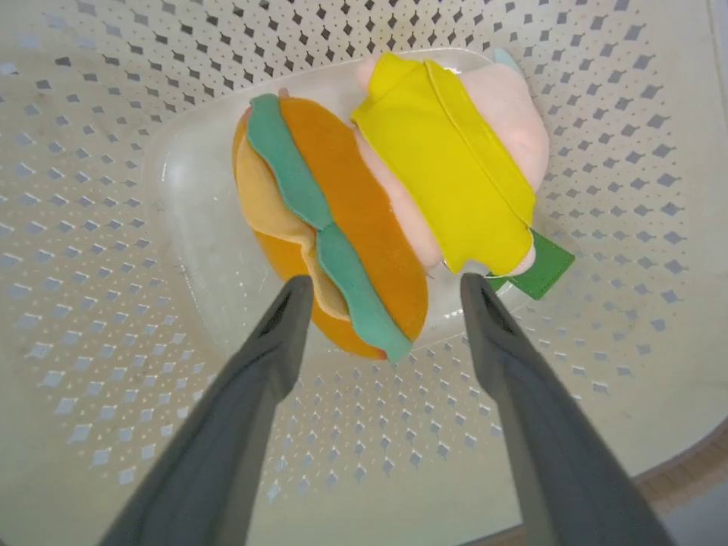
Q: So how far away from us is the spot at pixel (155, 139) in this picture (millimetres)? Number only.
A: 223
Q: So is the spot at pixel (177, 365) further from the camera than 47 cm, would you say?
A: No.
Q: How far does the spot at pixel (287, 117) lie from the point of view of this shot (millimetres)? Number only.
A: 165
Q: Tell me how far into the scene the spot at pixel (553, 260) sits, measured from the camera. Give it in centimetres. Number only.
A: 21.4
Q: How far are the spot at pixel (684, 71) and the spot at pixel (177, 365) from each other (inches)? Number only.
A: 11.2
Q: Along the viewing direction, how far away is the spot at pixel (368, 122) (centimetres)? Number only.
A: 17.5
